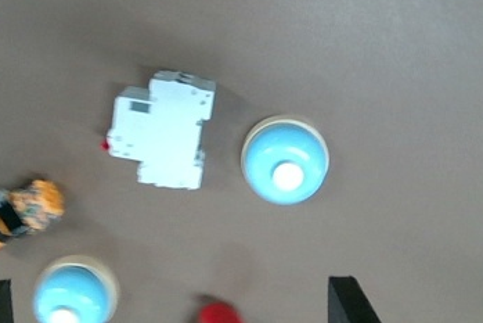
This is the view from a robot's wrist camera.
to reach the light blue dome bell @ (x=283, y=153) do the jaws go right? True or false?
true
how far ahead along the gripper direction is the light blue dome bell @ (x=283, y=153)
About 8.3 inches, forward only.
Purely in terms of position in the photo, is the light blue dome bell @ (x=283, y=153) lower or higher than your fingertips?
The light blue dome bell @ (x=283, y=153) is higher in the photo.
